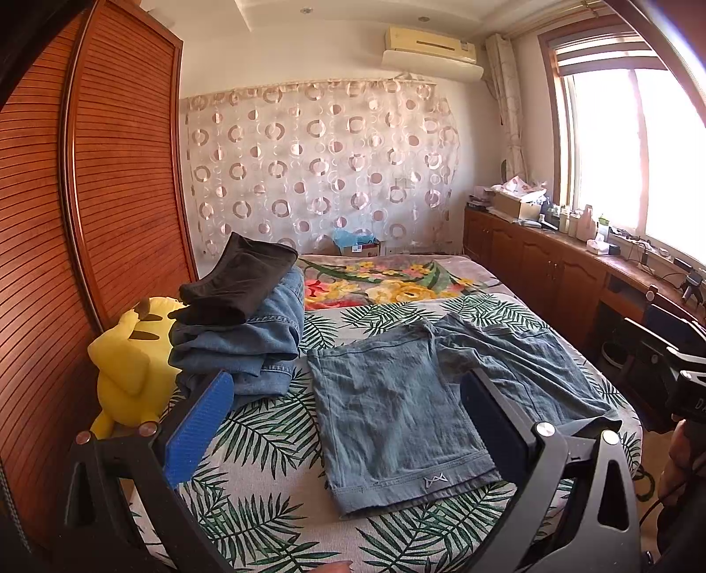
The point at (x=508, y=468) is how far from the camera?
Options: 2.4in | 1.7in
2.4in
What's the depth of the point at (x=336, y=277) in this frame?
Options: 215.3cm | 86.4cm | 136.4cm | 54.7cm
136.4cm
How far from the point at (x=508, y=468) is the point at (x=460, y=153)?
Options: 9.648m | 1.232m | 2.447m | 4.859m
2.447m
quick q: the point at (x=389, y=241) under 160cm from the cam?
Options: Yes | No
No
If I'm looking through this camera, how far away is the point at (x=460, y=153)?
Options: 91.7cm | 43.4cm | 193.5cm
193.5cm
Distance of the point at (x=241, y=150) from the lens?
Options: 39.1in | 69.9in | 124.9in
69.9in
